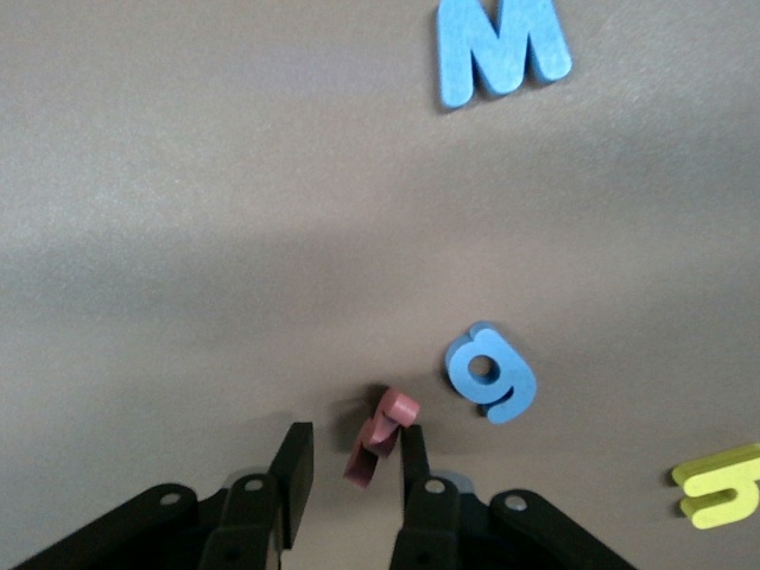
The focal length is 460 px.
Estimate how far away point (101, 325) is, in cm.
16.4
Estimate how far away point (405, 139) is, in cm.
14.6
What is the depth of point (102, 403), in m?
0.171
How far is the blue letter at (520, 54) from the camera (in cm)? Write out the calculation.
Actual size ≈ 3.7 cm
Edge pixels: (439, 54), (569, 54)
Apparent size = 569 - 439 = 130 px
Distance = focal length · actual size / apparent size = 460 · 3.7 / 130 = 13.1 cm
